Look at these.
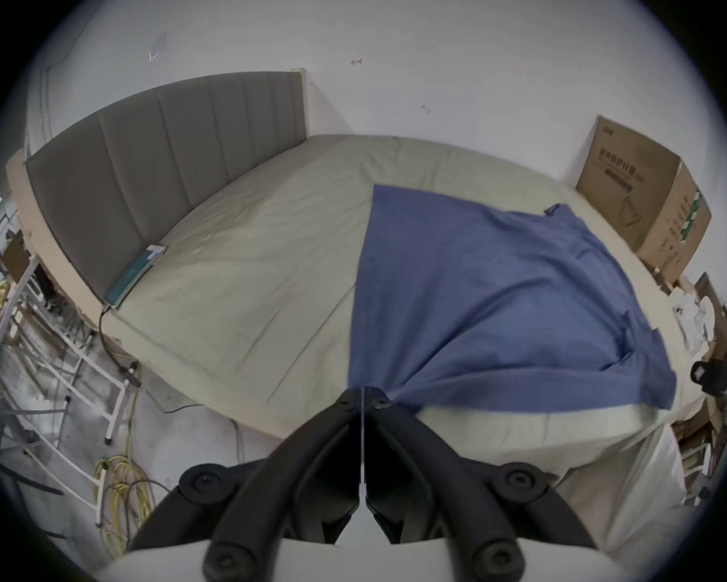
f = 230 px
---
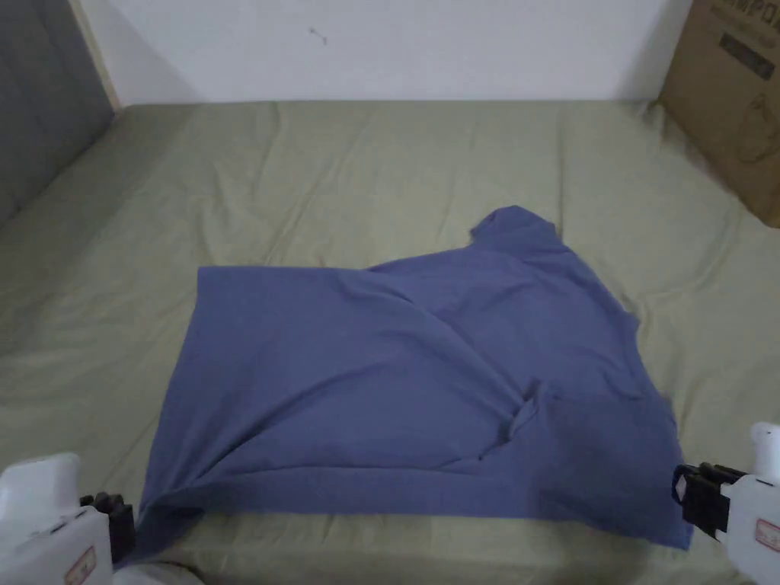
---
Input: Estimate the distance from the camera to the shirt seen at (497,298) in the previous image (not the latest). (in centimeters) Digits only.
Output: 25.7
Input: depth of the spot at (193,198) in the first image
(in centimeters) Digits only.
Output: 44.4
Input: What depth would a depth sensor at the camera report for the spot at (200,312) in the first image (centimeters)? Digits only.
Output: 24.2
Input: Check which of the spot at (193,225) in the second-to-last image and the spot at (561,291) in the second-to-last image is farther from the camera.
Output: spot at (193,225) in the second-to-last image
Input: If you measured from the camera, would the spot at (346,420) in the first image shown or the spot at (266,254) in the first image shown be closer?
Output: spot at (346,420) in the first image shown
